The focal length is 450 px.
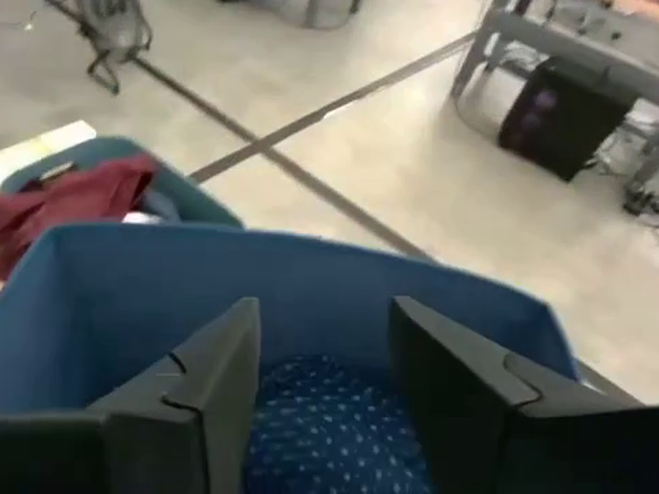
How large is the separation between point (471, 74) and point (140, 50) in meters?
1.88

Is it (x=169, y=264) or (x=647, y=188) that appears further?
(x=647, y=188)

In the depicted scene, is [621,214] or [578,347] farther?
[621,214]

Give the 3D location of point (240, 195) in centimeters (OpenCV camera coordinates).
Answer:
(-36.8, -21.3, 182.2)

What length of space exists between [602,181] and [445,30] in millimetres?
1621

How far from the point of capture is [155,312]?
1.179 feet

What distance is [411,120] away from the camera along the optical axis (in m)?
2.48

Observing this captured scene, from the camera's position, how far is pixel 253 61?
2558 millimetres

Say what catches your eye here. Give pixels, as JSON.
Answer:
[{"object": "navy white-dotted shirt", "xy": [327, 426]}]

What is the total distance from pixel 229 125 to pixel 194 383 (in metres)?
2.19

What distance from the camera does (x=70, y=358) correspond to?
329 mm

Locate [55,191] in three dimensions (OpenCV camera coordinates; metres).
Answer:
(-0.280, -0.057, 0.433)

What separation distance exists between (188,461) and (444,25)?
3846mm

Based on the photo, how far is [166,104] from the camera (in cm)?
211.7

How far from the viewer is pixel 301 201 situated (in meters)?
1.89

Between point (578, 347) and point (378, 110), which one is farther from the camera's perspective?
point (378, 110)

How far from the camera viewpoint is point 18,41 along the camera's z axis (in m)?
2.22

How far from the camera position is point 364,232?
6.072 feet
